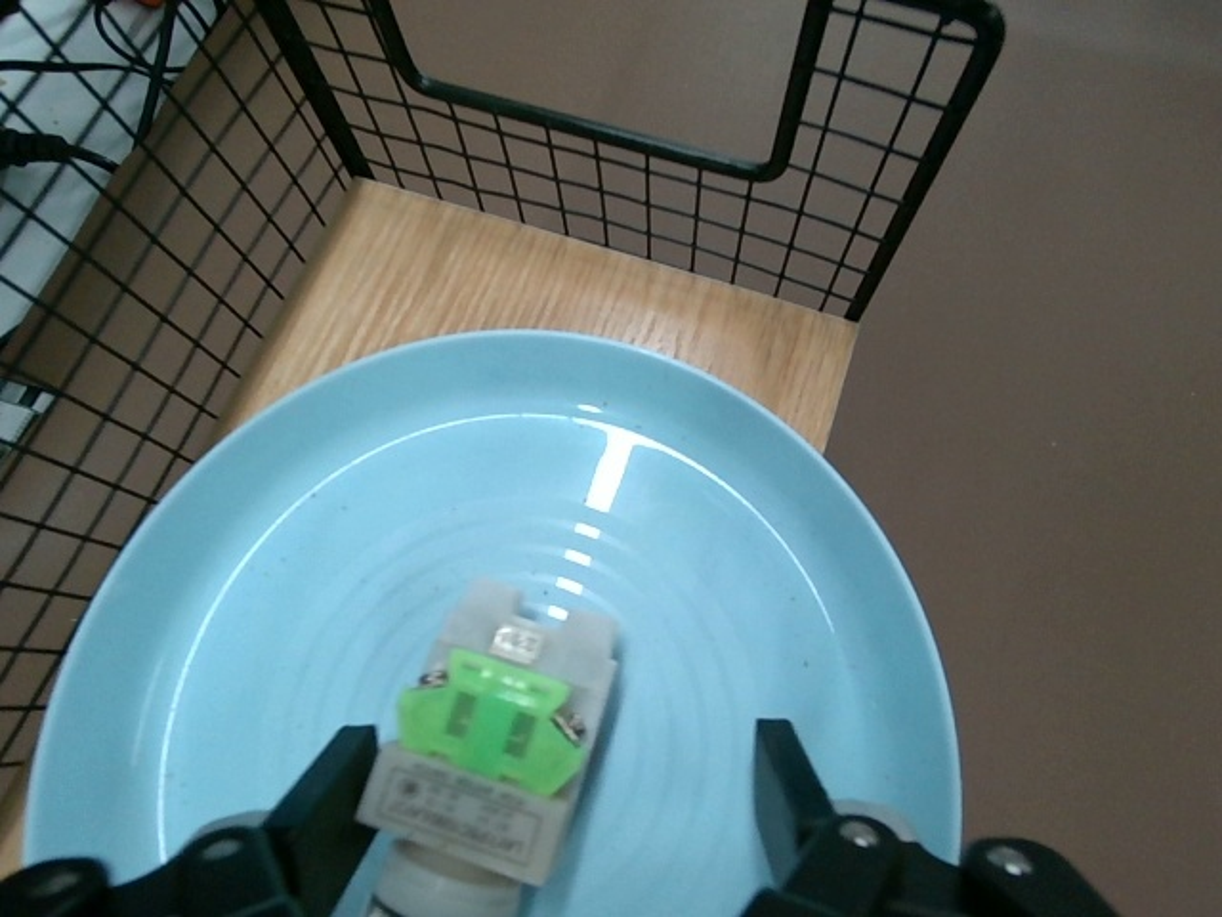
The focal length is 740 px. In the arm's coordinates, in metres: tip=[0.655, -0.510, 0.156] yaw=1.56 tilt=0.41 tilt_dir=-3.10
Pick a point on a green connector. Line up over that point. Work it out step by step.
Green connector: at (495, 746)
Going straight down, the gripper lands at: (570, 746)
Error right in the picture ≈ -0.013 m
Error up in the picture ≈ 0.001 m
Picture right, in the arm's axes = (cos(yaw), sin(yaw)) = (cos(1.56), sin(1.56)) = (0.011, 1.000)
Picture up, in the arm's axes = (-sin(yaw), cos(yaw)) = (-1.000, 0.011)
Move = error right * picture right + error up * picture up = -0.013 * (0.011, 1.000) + 0.001 * (-1.000, 0.011) = (-0.001, -0.013) m
New position = tip + move = (0.655, -0.510) + (-0.001, -0.013) = (0.654, -0.523) m
Length of the move = sqrt((-0.001)^2 + (-0.013)^2) = 0.013 m
Lined up already (within 0.02 m)? 0.013 < 0.02, so yes
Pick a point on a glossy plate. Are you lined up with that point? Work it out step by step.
Glossy plate: at (762, 554)
Going straight down, the gripper lands at: (570, 746)
Error right in the picture ≈ 0.046 m
Error up in the picture ≈ 0.041 m
Picture right, in the arm's axes = (cos(yaw), sin(yaw)) = (cos(1.56), sin(1.56)) = (0.011, 1.000)
Picture up, in the arm's axes = (-sin(yaw), cos(yaw)) = (-1.000, 0.011)
Move = error right * picture right + error up * picture up = 0.046 * (0.011, 1.000) + 0.041 * (-1.000, 0.011) = (-0.040, 0.046) m
New position = tip + move = (0.655, -0.510) + (-0.040, 0.046) = (0.615, -0.464) m
Length of the move = sqrt((-0.040)^2 + 0.046^2) = 0.061 m
Lined up (within 0.02 m)? 0.061 >= 0.02, so no
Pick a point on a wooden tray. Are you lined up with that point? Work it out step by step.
Wooden tray: at (575, 298)
Going straight down, the gripper lands at: (570, 746)
Error right in the picture ≈ 0.001 m
Error up in the picture ≈ 0.115 m
Picture right, in the arm's axes = (cos(yaw), sin(yaw)) = (cos(1.56), sin(1.56)) = (0.011, 1.000)
Picture up, in the arm's axes = (-sin(yaw), cos(yaw)) = (-1.000, 0.011)
Move = error right * picture right + error up * picture up = 0.001 * (0.011, 1.000) + 0.115 * (-1.000, 0.011) = (-0.115, 0.002) m
New position = tip + move = (0.655, -0.510) + (-0.115, 0.002) = (0.540, -0.508) m
Length of the move = sqrt((-0.115)^2 + 0.002^2) = 0.115 m
Lined up (within 0.02 m)? 0.115 >= 0.02, so no
